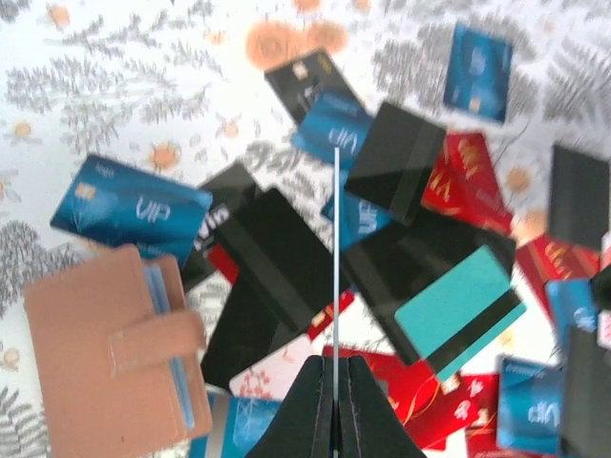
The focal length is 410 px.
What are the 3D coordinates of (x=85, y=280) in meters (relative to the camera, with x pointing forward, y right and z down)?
(0.227, -0.117, 0.027)

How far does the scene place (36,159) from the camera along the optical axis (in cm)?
27.1

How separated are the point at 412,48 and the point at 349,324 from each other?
0.227 m

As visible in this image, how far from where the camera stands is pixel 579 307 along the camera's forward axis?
28.4cm

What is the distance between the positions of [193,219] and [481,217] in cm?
20.3

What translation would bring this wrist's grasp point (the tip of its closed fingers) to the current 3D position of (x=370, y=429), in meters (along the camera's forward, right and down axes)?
(-0.035, 0.002, -0.005)

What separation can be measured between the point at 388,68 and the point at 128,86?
0.193m

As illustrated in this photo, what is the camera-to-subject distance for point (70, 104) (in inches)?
11.19

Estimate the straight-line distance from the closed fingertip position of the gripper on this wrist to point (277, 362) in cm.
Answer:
16.6

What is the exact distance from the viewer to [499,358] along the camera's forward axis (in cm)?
27.0

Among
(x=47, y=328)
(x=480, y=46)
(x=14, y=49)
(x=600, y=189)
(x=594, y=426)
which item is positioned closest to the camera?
(x=47, y=328)

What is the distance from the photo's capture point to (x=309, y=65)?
314mm

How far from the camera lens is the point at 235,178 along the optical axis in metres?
0.282

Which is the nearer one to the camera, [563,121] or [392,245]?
[392,245]

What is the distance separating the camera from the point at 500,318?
276 millimetres

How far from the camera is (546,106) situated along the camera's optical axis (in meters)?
0.331

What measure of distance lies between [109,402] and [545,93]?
0.383 metres

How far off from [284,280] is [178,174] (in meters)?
0.100

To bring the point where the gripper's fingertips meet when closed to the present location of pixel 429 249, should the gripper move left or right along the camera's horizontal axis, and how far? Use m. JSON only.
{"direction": "right", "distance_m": 0.079}

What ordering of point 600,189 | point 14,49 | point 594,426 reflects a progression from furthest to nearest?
point 600,189 → point 14,49 → point 594,426

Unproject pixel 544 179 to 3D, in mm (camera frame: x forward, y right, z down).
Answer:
(311, 187, -38)

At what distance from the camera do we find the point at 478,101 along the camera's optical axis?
0.324 m

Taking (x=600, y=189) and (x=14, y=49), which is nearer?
(x=14, y=49)

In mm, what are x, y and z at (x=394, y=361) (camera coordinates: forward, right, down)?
(260, 57, 84)

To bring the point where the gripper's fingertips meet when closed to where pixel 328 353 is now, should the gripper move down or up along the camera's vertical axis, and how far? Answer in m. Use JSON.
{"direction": "down", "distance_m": 0.044}

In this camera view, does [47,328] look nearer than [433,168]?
Yes

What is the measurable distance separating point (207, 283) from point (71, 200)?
10.1cm
